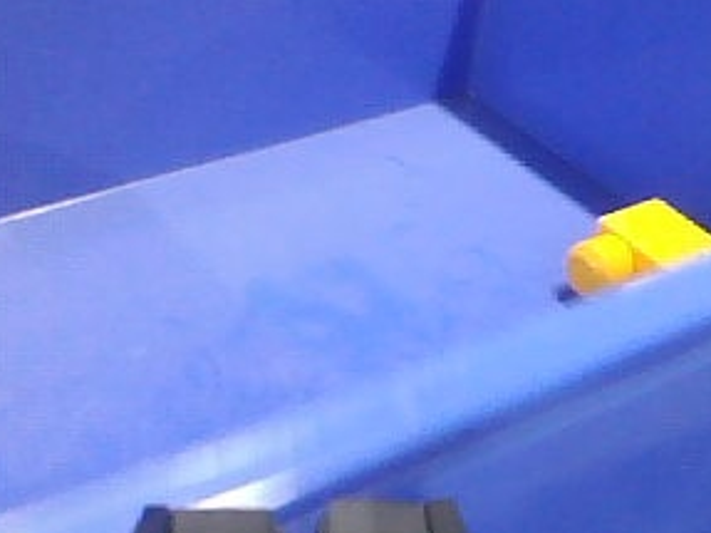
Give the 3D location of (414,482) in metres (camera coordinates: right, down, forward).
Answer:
(0.012, 0.042, 0.240)

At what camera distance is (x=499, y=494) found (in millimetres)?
291

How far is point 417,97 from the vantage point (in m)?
0.674

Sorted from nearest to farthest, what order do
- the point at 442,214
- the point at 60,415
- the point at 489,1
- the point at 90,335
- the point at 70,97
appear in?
the point at 60,415 < the point at 90,335 < the point at 70,97 < the point at 442,214 < the point at 489,1

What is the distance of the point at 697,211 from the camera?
585mm

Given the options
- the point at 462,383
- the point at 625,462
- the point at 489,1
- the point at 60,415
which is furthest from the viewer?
the point at 489,1

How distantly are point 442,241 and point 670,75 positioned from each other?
130 mm

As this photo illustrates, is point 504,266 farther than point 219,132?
No

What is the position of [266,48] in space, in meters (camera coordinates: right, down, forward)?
(-0.043, -0.106, 0.596)

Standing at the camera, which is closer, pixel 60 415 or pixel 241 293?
pixel 60 415

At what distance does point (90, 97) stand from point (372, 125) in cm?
16.5

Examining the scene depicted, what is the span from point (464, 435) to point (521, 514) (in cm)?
7.2

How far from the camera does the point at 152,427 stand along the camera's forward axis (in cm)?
46.0

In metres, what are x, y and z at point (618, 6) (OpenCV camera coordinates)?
(0.124, -0.124, 0.591)

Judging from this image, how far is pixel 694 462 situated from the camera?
347 millimetres

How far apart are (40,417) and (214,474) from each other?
0.852 feet

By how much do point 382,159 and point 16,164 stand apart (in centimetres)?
18.6

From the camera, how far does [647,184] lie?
605mm

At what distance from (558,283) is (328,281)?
0.104 metres

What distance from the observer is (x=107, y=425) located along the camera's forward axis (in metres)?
0.459

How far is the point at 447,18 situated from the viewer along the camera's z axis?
657 millimetres

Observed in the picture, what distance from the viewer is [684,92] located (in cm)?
57.3

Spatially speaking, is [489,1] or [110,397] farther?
[489,1]
